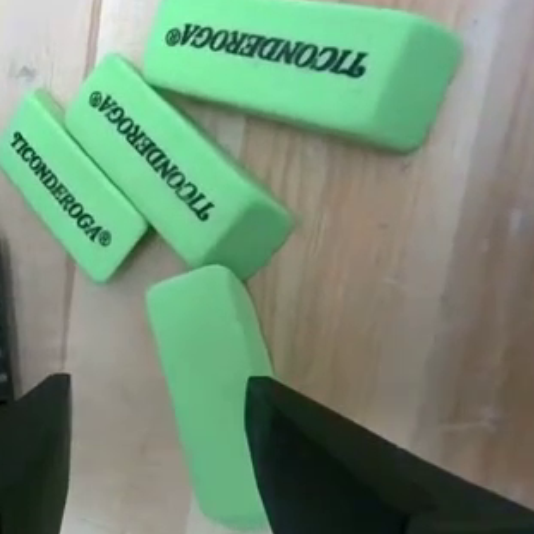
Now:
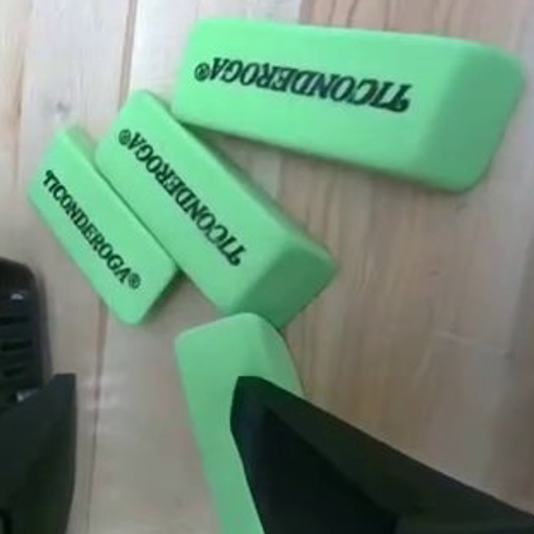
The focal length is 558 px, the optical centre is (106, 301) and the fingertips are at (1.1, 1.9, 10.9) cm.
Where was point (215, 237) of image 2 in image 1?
[185, 195]
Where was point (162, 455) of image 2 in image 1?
[130, 406]
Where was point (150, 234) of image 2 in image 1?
[121, 193]
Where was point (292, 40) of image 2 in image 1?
[259, 9]
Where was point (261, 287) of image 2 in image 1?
[228, 241]
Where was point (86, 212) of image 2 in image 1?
[56, 172]
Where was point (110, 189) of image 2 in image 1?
[80, 150]
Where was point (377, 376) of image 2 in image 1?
[331, 322]
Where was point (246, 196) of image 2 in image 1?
[214, 156]
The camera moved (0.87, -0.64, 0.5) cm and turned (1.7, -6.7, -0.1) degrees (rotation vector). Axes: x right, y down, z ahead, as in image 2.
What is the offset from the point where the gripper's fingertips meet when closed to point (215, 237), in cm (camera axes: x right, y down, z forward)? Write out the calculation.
Same point in image 1: (185, 195)
Lens distortion: small
Corrected for the turn = (185, 195) rotated by (-1.7, 6.7, 0.1) degrees = (253, 210)
Shift in x = 253 - 215 = 38 px
Pixels from centre = 253 - 106 = 147 px
Depth = (focal length × move right - pixels from centre × move ahead) / shift = (558 × 0.87 - 147 × 0.5) / 38 = (485.46 - 73.5) / 38 = 411.96 / 38 = 10.8 cm
Right of the camera = (x - centre x) × depth / focal length = (215 - 106) × 10.8 / 558 = 2.1 cm
Down from the camera = (y - centre y) × depth / focal length = (237 - 301) × 10.8 / 558 = -1.2 cm
Offset = (right, down, depth) - fingertips = (2.1, -1.2, 10.8) - (1.1, 1.9, 10.9) = (1.0, -3.1, -0.1) cm
Is that point where the fingertips would close? no
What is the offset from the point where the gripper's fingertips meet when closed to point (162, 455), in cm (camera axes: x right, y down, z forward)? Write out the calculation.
Same point in image 1: (130, 406)
Lens distortion: small
Corrected for the turn = (130, 406) rotated by (-1.7, 6.7, 0.1) degrees = (196, 425)
Shift in x = 196 - 162 = 34 px
Pixels from centre = 196 - 106 = 90 px
Depth = (focal length × move right - pixels from centre × move ahead) / shift = (558 × 0.87 - 90 × 0.5) / 34 = (485.46 - 45) / 34 = 440.46 / 34 = 13.0 cm
Right of the camera = (x - centre x) × depth / focal length = (162 - 106) × 13.0 / 558 = 1.3 cm
Down from the camera = (y - centre y) × depth / focal length = (455 - 301) × 13.0 / 558 = 3.6 cm
Offset = (right, down, depth) - fingertips = (1.3, 3.6, 13.0) - (1.1, 1.9, 10.9) = (0.2, 1.7, 2.1) cm
Is that point where the fingertips would close? no
